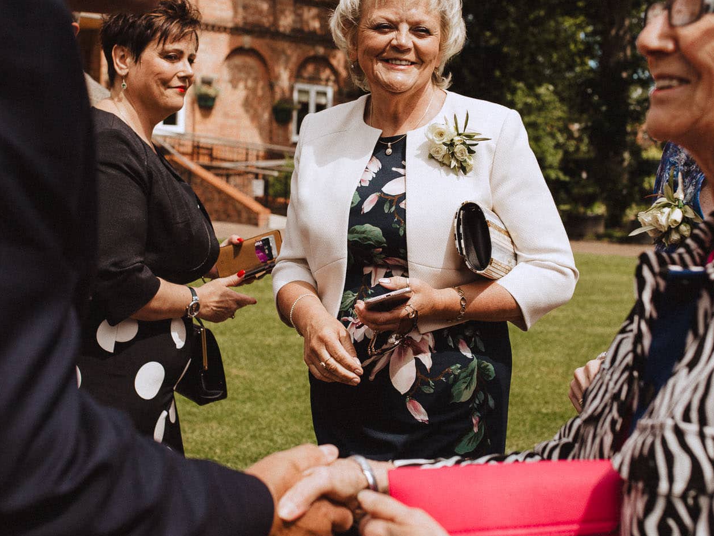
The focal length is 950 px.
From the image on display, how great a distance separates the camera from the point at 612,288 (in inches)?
547

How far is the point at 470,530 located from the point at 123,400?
1.87 meters

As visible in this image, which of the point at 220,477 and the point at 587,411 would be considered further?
the point at 587,411

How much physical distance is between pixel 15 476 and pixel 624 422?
1.16 meters

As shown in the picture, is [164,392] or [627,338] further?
[164,392]

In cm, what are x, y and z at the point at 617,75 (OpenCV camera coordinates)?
(684, -504, 2450)

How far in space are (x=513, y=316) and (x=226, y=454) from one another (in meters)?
3.18

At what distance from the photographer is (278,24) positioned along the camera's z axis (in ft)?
91.9

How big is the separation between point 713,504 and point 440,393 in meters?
1.73

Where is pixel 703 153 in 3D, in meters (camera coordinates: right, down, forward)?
(0.67, -0.22, 1.81)

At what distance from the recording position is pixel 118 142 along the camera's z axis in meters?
3.28

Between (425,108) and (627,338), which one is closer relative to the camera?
(627,338)

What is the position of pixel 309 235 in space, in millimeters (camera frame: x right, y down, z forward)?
(-170, -116, 3394)

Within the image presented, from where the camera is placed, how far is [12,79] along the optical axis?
1.20 metres

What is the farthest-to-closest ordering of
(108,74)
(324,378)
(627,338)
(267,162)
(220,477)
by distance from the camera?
(267,162), (108,74), (324,378), (627,338), (220,477)

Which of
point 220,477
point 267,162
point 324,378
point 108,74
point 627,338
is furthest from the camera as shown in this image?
point 267,162

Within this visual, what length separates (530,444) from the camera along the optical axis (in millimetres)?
6296

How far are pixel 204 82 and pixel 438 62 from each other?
23.5 meters

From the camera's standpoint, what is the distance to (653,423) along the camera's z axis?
1.62m

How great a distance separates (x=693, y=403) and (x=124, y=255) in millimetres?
2176

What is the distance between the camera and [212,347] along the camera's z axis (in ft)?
12.5

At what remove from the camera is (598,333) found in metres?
10.3

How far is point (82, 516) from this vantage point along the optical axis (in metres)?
1.35
